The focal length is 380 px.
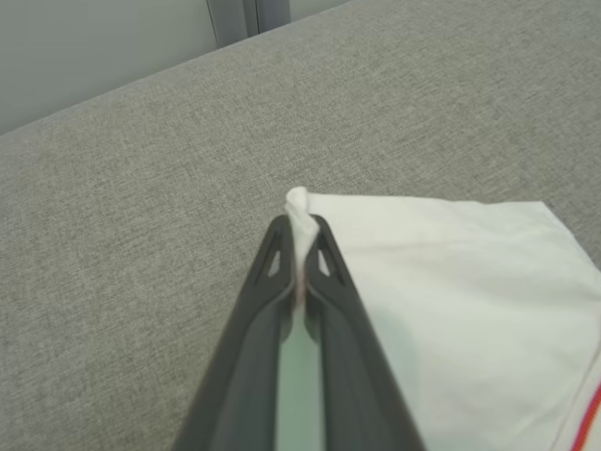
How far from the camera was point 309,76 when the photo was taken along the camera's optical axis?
0.189 metres

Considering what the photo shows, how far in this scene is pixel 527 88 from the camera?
0.179 meters

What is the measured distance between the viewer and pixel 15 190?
0.162 m

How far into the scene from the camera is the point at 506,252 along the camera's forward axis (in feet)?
0.437

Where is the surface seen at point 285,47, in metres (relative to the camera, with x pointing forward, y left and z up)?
(0.203, 0.008, 0.098)

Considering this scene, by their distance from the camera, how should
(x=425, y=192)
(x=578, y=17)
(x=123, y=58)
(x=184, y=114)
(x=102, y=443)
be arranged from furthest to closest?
(x=123, y=58) > (x=578, y=17) > (x=184, y=114) > (x=425, y=192) > (x=102, y=443)

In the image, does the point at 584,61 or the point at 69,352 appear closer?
the point at 69,352

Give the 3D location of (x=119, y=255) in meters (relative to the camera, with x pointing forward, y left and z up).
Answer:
(0.146, 0.070, -0.012)

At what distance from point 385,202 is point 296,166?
0.135 ft

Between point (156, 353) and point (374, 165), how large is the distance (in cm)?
11.1

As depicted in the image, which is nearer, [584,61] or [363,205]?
[363,205]

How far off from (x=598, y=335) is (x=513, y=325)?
2.9cm

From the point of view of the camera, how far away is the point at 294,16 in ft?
1.674

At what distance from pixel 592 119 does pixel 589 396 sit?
0.122 meters

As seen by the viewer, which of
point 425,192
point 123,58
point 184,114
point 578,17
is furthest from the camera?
point 123,58

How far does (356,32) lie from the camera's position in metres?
0.205

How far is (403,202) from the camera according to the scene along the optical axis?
0.145m

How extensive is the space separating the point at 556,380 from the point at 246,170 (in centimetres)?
13.2

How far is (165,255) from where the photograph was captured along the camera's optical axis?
0.145 meters

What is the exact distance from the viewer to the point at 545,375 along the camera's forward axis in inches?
4.75

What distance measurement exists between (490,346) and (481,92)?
0.119 m

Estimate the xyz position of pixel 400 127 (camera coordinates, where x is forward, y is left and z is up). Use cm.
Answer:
(17.1, -4.5, 4.4)
